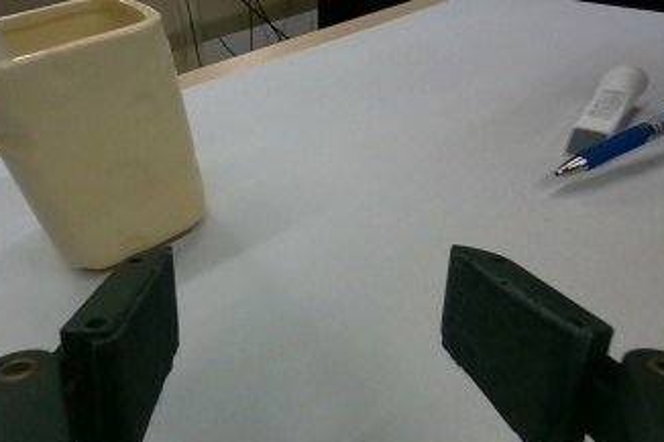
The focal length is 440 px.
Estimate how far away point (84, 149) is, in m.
0.19
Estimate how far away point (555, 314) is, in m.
0.07
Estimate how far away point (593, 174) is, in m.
0.26
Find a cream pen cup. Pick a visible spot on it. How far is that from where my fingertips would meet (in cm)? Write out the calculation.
Where the fingertips would meet: pixel (311, 274), depth ≈ 11.4 cm
Cream pen cup: pixel (82, 131), depth ≈ 18.2 cm
Ahead = object depth - fingertip depth = 18.2 - 11.4 = 6.8 cm
Right of the fingertips ≈ -8.9 cm
Down from the fingertips ≈ -5.4 cm
Distance = √(ahead² + right² + down²) = √(6.8² + (-8.9)² + (-5.4)²) = 12.4 cm
